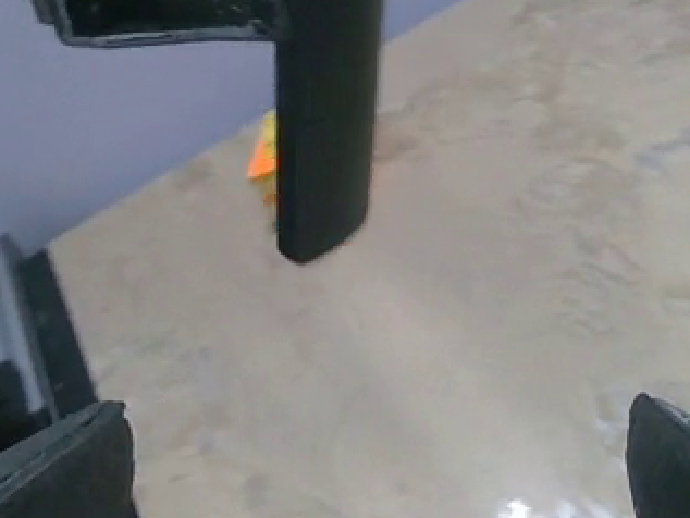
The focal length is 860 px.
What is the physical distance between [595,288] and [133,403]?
1.070ft

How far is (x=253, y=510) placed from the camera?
0.499 metres

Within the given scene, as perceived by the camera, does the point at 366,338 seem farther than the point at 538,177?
No

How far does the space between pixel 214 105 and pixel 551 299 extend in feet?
1.452

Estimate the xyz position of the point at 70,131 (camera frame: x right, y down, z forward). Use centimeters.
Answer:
(-25.2, -11.6, 80.7)

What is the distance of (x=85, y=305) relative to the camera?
717mm

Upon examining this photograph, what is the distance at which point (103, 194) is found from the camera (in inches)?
33.35

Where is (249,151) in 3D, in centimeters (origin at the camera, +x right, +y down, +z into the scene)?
(-8.7, -9.8, 80.0)

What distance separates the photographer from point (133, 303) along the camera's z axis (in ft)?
2.279

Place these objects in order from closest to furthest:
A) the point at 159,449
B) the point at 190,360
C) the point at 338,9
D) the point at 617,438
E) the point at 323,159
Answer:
the point at 338,9
the point at 323,159
the point at 617,438
the point at 159,449
the point at 190,360

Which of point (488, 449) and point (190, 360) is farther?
point (190, 360)

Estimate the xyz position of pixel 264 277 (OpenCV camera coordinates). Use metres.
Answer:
(-0.061, 0.015, 0.656)

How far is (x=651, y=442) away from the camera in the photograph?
131 mm

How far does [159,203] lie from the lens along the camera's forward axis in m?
0.790

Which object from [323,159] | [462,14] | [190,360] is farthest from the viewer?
[462,14]

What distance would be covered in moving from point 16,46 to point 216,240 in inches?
9.64

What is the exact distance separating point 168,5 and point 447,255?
379 millimetres

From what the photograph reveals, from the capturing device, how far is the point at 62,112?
796mm

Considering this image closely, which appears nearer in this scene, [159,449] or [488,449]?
[488,449]

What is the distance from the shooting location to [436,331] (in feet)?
1.807

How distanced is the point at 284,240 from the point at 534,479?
0.242 meters

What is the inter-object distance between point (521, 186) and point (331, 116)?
1.285ft

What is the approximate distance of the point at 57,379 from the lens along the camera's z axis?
662 millimetres
